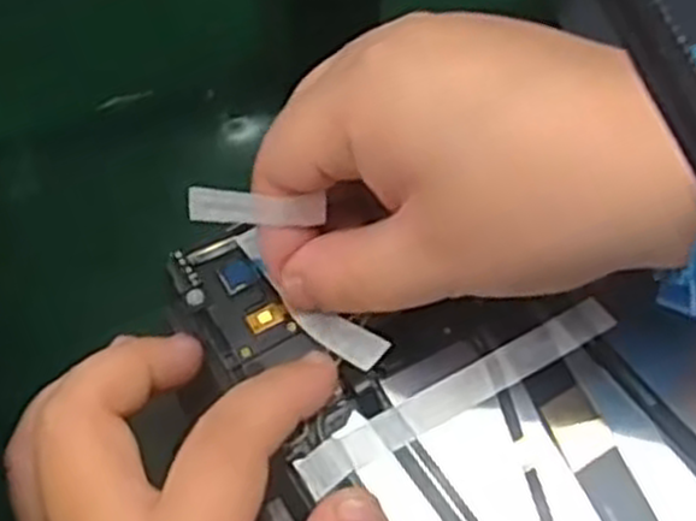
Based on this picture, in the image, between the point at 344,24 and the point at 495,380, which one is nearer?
the point at 495,380

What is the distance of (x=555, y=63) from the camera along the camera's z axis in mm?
199

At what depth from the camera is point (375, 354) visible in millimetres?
232

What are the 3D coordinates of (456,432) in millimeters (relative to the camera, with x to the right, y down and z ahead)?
(27, 43, 231)

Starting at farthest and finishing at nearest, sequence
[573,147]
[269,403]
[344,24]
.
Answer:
[344,24] > [269,403] > [573,147]

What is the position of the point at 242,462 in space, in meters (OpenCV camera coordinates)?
(-0.023, 0.045, 0.203)

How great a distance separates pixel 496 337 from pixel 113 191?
0.208 metres

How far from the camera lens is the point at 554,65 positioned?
0.651ft

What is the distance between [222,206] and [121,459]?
0.221 feet

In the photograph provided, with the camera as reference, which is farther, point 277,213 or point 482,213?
point 277,213

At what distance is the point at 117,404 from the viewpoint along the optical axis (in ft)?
0.705

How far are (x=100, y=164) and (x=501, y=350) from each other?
22.4 cm

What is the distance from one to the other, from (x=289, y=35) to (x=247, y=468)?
8.49 inches

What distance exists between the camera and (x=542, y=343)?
246mm

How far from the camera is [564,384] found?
0.790 ft

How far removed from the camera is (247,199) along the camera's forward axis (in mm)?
232

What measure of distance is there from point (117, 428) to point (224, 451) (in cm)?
2.9

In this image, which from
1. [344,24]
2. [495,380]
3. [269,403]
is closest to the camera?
[269,403]

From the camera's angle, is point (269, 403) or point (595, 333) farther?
point (595, 333)

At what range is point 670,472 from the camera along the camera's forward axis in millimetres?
228

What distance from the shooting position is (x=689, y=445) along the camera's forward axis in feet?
0.759

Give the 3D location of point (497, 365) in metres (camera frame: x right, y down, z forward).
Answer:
(0.039, 0.027, 0.242)
